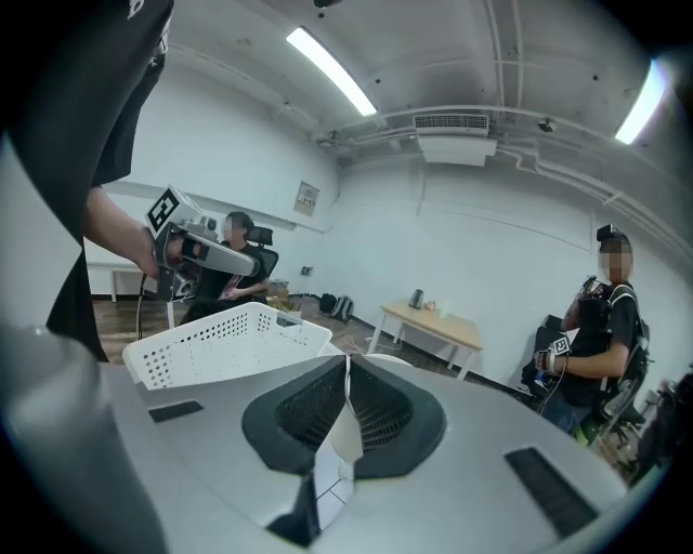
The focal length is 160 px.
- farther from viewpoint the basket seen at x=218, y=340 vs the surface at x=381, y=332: The surface at x=381, y=332
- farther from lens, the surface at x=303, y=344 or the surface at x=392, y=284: The surface at x=392, y=284
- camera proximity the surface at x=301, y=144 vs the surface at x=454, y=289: The surface at x=454, y=289
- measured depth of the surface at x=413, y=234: 2.37 m
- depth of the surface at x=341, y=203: 3.18 m
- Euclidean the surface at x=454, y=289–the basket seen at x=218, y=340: 2.44 m
